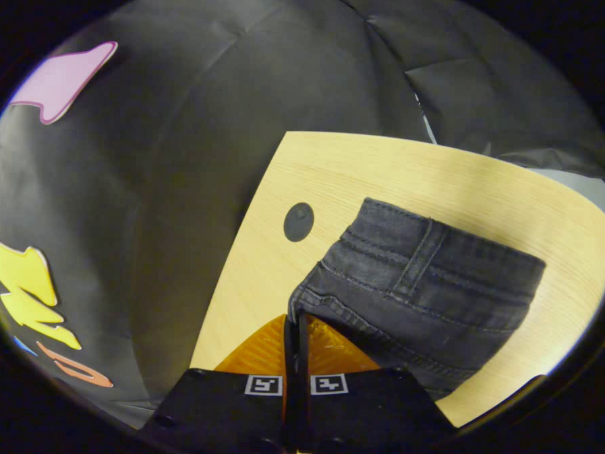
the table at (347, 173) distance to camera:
254 millimetres
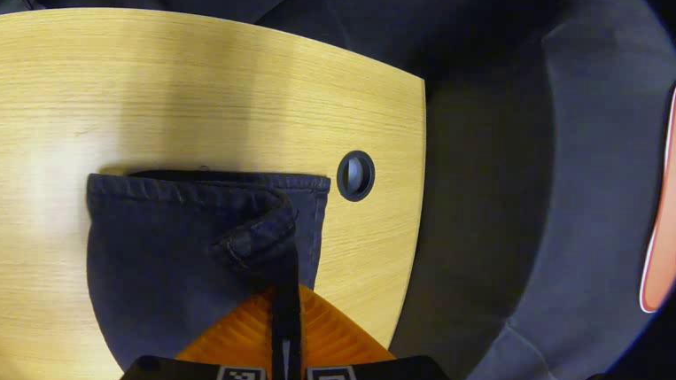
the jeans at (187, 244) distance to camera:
168 millimetres
